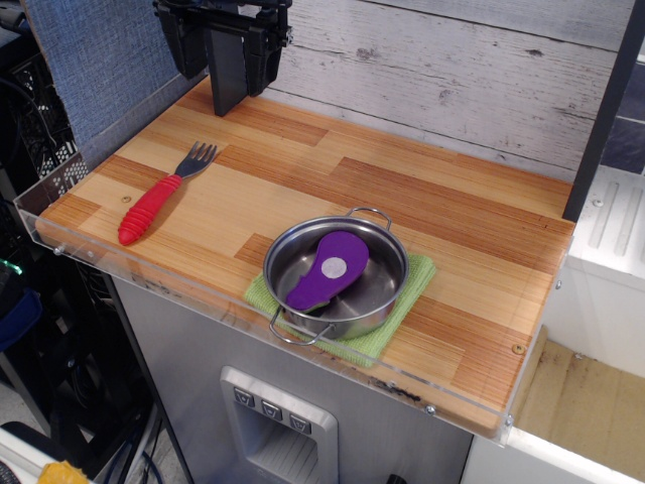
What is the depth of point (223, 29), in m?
0.405
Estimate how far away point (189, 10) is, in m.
0.408
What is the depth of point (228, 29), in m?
0.403
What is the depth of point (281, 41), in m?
0.391
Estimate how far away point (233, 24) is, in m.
0.399
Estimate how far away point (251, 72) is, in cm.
40.6
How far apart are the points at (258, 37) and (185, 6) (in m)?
0.065
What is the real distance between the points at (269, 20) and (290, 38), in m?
0.019
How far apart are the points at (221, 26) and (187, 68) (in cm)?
4.5
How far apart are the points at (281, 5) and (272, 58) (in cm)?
5.1
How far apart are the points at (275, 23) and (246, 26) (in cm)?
1.9
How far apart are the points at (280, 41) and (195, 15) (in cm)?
6.4
